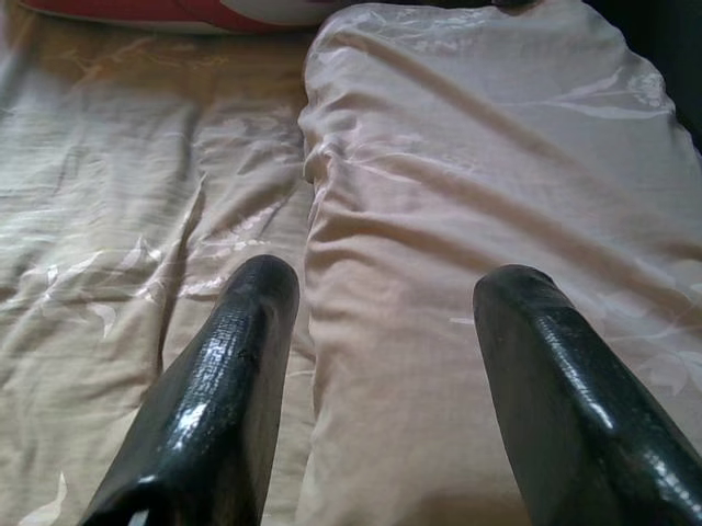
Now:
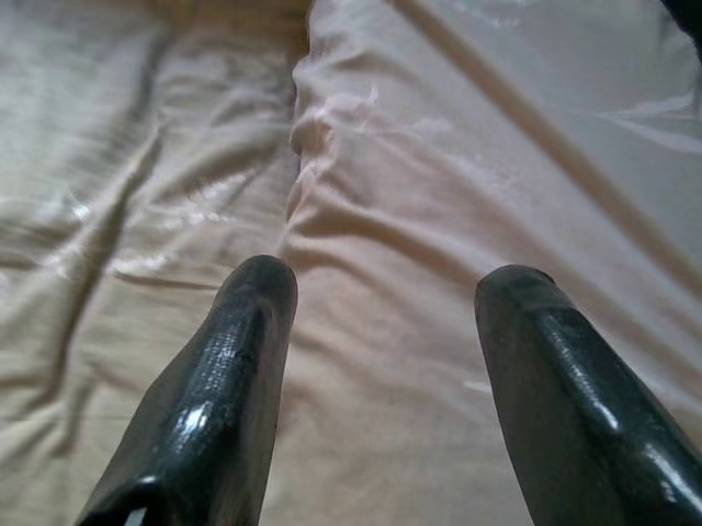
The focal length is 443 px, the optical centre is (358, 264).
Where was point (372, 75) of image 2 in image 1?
[356, 110]
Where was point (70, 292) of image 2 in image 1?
[157, 312]
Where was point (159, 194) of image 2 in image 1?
[209, 232]
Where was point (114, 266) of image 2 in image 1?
[185, 290]
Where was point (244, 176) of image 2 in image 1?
[271, 209]
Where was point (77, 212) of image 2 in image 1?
[152, 254]
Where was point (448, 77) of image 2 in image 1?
[417, 101]
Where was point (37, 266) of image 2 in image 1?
[131, 297]
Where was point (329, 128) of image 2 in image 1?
[329, 158]
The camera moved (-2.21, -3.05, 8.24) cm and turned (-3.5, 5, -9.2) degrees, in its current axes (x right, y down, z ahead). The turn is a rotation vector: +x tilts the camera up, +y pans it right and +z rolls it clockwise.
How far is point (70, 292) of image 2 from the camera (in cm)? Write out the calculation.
Same point in image 1: (157, 312)
Lens distortion: small
Corrected for the turn = (157, 312) rotated by (3.5, -5, 9.2) degrees = (106, 249)
Parallax in y = 249 - 292 = -43 px
Pixels from centre = 249 - 264 = -15 px
Depth = (focal length × move down - pixels from centre × move ahead) / parallax = (443 × (-3.05) - (-15) × 8.24) / (-43) = (-1351.15 - (-123.6)) / (-43) = -1227.55 / (-43) = 28.5 cm
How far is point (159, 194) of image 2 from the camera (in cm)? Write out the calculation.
Same point in image 1: (209, 232)
Lens distortion: small
Corrected for the turn = (209, 232) rotated by (3.5, -5, 9.2) degrees = (173, 176)
Parallax in y = 176 - 194 = -18 px
Pixels from centre = 176 - 264 = -88 px
Depth = (focal length × move down - pixels from centre × move ahead) / parallax = (443 × (-3.05) - (-88) × 8.24) / (-18) = (-1351.15 - (-725.12)) / (-18) = -626.03 / (-18) = 34.8 cm
